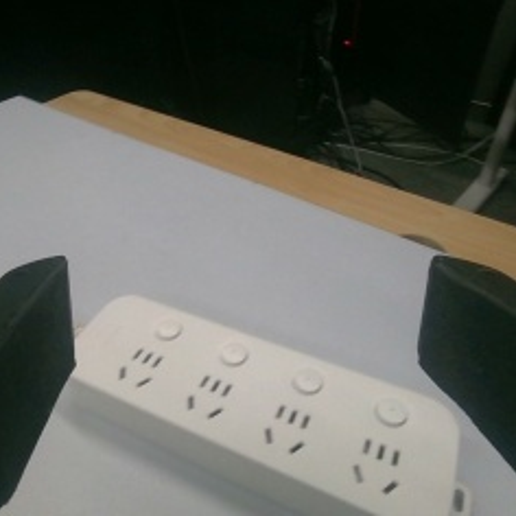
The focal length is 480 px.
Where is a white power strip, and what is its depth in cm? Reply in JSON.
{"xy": [318, 434], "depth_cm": 22.0}
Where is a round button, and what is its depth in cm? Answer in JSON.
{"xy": [307, 379], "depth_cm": 24.4}
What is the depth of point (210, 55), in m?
1.618
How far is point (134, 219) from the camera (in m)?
0.415
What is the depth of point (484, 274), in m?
0.088
